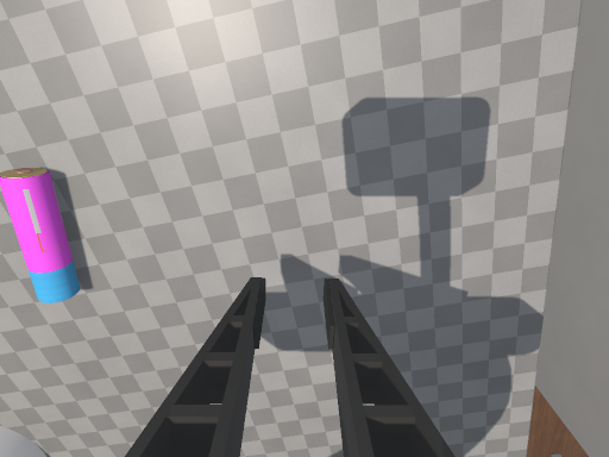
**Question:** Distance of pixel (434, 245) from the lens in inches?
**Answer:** 6.7 inches

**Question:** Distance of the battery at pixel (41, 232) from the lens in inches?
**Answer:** 5.9 inches

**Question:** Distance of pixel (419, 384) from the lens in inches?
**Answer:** 8.3 inches

